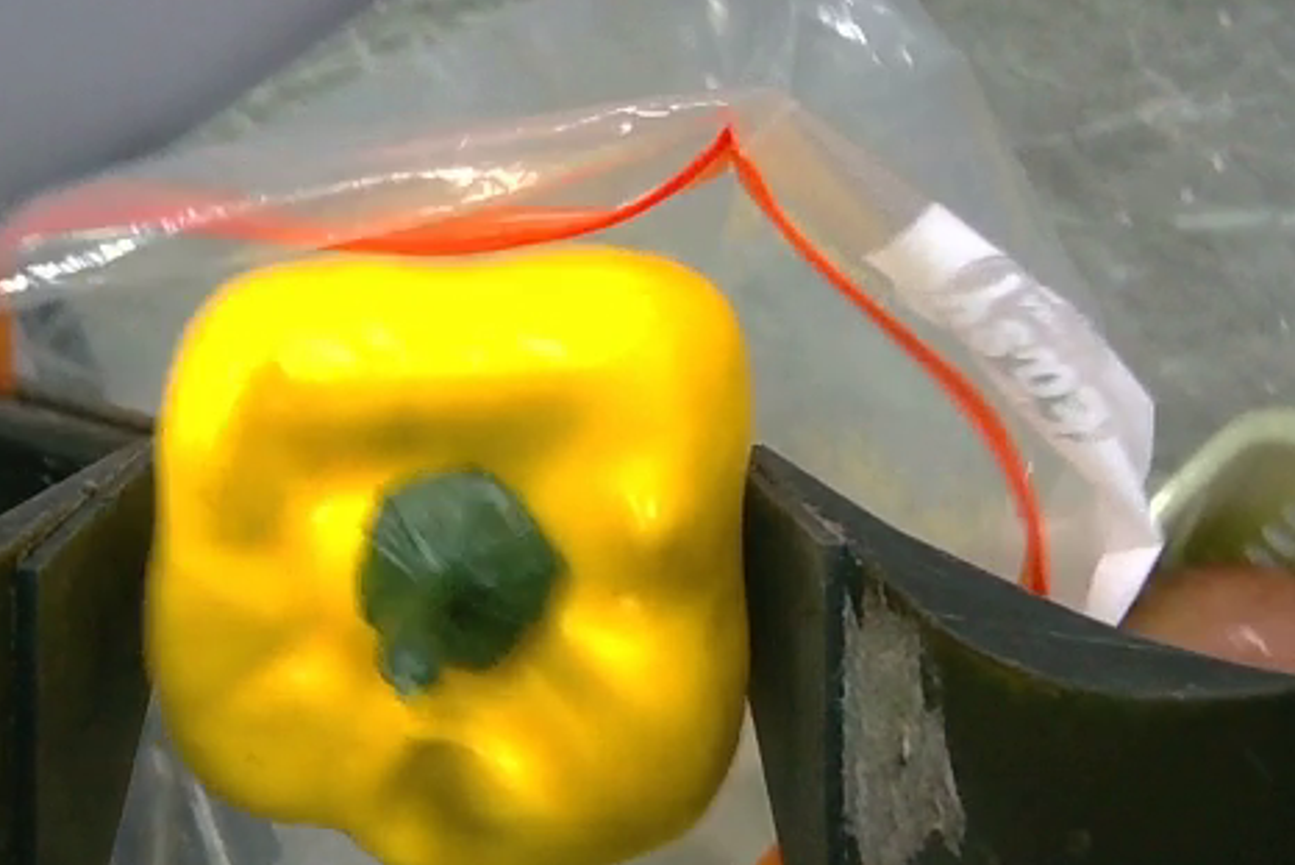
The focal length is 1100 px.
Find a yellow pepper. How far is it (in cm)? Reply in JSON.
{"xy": [448, 563], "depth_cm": 10.3}
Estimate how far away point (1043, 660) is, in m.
0.070
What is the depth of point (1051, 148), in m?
0.382
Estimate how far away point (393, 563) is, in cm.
10.5
